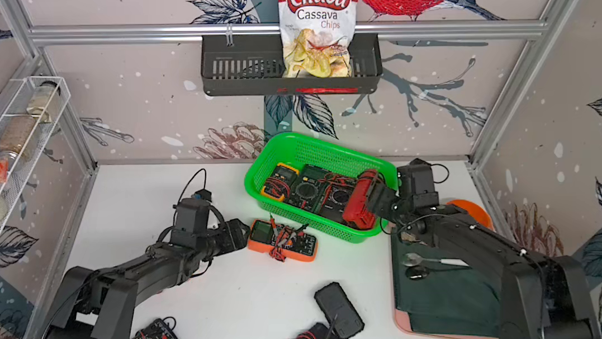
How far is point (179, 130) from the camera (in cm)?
121.0
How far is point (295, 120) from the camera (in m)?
1.196
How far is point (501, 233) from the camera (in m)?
1.096
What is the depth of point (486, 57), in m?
1.047
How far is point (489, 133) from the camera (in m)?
1.177
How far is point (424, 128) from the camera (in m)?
1.223
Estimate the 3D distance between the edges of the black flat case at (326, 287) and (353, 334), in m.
0.114
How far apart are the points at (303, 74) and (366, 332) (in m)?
0.577
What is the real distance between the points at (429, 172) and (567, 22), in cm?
52.8
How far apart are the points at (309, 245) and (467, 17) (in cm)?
65.8
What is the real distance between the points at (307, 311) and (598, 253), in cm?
61.1
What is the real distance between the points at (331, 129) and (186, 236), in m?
0.644
